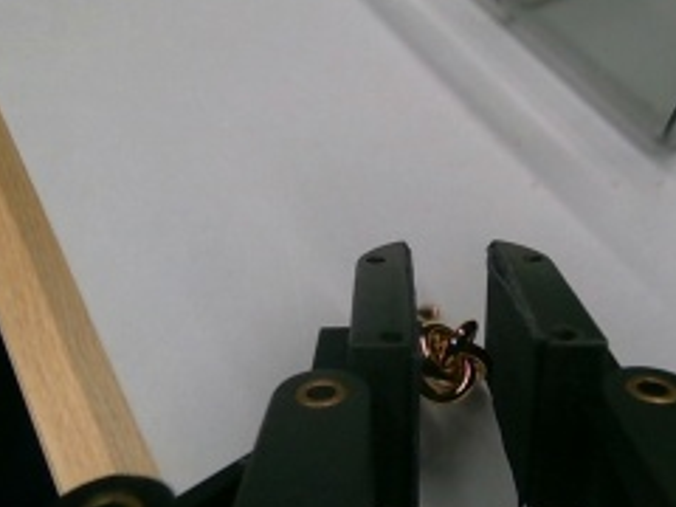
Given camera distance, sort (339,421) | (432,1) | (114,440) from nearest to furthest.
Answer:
(339,421) → (114,440) → (432,1)

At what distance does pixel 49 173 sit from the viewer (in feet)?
0.480

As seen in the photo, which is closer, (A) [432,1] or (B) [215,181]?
(B) [215,181]

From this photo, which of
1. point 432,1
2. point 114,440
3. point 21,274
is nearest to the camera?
point 114,440

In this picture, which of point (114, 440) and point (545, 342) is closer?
point (545, 342)

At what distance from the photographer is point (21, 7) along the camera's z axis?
18.1 centimetres

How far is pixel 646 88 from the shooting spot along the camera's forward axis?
0.418 ft

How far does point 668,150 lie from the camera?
140 millimetres

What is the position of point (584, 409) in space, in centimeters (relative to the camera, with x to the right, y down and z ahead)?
(2.9, 1.8, 6.9)

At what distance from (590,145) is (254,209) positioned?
0.081m

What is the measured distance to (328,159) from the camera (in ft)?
0.473

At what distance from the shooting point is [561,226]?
0.130 metres

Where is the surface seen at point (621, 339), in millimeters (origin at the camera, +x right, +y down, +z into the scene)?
(56, 17, 116)

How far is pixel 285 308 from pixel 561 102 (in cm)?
8.7

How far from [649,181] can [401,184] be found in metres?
0.058

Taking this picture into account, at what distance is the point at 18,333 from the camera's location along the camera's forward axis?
0.416ft

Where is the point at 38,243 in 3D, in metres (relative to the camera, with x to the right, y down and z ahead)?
(-0.063, -0.002, 0.137)

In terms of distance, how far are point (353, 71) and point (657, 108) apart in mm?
75

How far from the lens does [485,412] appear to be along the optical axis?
9.3cm

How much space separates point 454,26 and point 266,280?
0.306 feet

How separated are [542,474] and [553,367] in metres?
0.014

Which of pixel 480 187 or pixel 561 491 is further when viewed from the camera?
pixel 480 187

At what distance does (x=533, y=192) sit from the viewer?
0.445 feet
